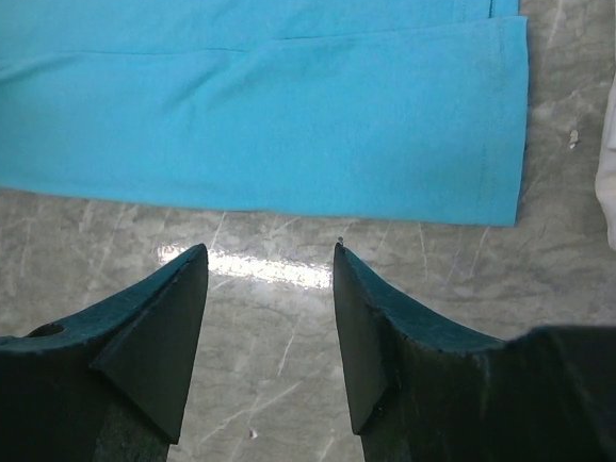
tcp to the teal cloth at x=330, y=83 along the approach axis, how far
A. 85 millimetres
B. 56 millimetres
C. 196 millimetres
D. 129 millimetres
D
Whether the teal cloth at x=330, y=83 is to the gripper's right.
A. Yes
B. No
A
